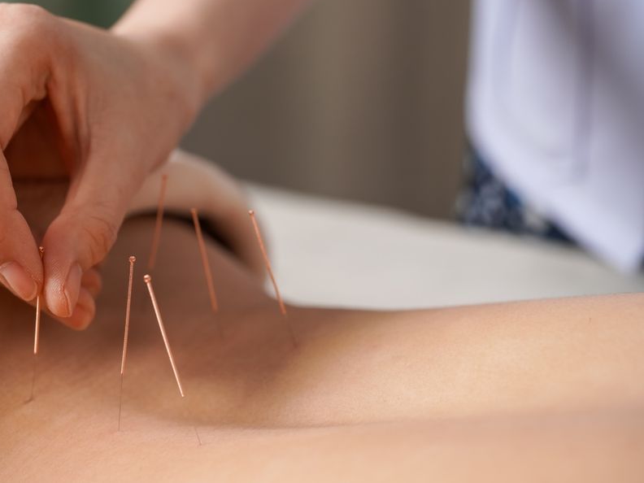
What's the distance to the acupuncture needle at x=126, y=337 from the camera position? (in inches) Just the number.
15.4
